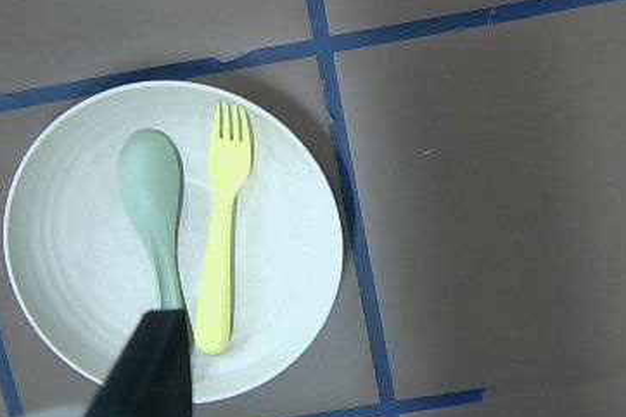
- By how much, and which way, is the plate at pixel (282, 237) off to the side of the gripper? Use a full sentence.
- The off-center distance of the plate at pixel (282, 237) from the gripper centerline is 2.9 in to the left.
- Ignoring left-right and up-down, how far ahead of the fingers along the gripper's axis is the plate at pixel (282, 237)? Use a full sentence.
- The plate at pixel (282, 237) lies ahead of the gripper tips, along the gripper axis, by 12.7 in.
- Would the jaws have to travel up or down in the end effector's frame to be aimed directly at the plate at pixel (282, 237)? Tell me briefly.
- You'd move down.
